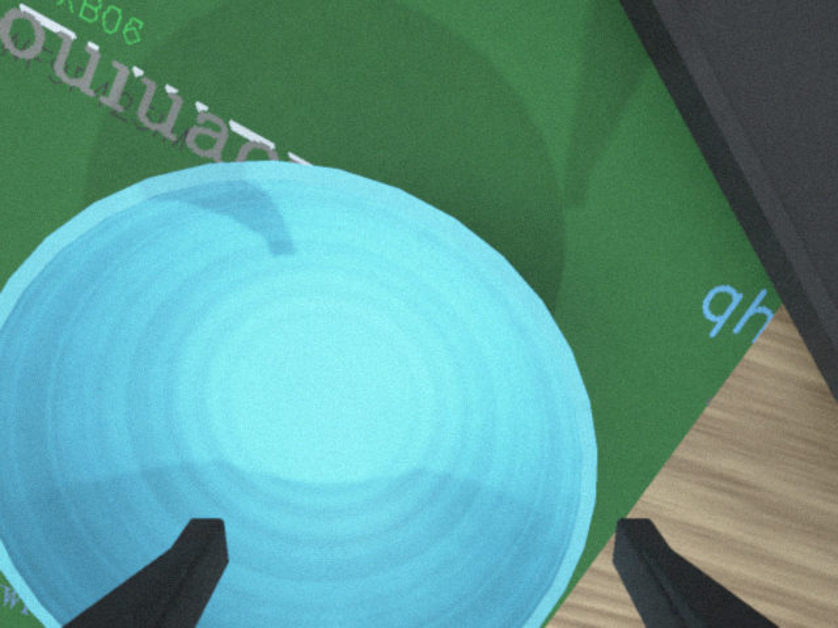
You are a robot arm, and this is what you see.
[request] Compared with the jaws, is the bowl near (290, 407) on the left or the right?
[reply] left
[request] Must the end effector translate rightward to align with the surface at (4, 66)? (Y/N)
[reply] N
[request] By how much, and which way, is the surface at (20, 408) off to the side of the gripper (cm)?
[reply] left 8.5 centimetres
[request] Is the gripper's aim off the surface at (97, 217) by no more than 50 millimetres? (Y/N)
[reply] N
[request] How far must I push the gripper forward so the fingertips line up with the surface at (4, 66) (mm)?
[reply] ~63 millimetres
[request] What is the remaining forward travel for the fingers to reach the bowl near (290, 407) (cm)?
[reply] ~5.7 centimetres
